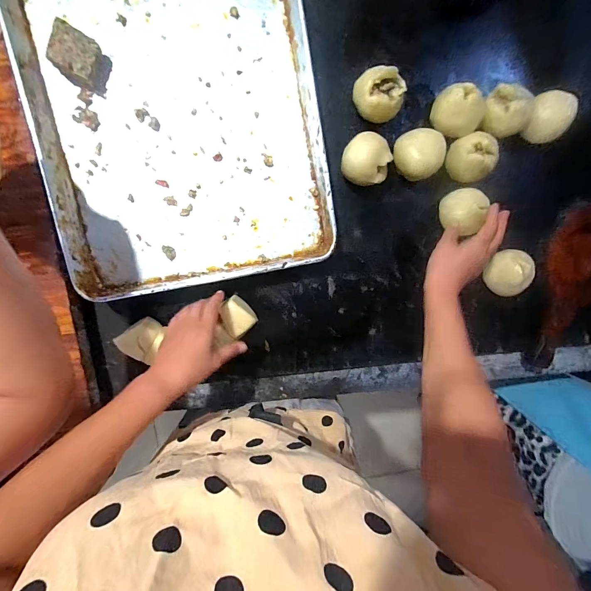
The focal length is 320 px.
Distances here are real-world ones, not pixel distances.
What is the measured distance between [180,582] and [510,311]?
62.5cm

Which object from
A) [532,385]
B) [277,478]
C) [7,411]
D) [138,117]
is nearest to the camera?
[277,478]

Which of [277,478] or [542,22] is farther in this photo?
[542,22]

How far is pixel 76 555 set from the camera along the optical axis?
7.92 inches

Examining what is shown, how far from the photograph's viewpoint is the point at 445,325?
0.404 m

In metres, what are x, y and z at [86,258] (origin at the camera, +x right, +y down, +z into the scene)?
(-0.325, -0.057, 0.494)

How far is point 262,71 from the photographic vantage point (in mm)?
498

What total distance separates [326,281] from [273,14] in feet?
1.387

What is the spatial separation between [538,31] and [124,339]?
0.827 meters

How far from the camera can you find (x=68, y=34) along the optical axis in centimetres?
43.0

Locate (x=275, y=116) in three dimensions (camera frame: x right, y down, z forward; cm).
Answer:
(-3.2, -28.6, 50.7)

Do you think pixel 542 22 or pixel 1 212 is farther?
pixel 542 22

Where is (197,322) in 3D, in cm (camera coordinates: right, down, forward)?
(-13.6, 3.7, 44.1)

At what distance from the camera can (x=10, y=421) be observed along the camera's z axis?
305 millimetres

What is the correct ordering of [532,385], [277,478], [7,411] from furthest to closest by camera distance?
[532,385]
[7,411]
[277,478]

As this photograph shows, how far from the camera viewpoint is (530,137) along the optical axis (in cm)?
51.2

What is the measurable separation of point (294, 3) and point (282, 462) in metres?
0.594

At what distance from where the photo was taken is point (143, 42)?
0.481 metres

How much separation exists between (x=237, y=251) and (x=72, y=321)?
276 mm

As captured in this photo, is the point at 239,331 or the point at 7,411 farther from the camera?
the point at 239,331

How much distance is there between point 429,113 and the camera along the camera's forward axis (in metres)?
0.519

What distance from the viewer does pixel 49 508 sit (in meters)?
0.261

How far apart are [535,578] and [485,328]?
448 millimetres
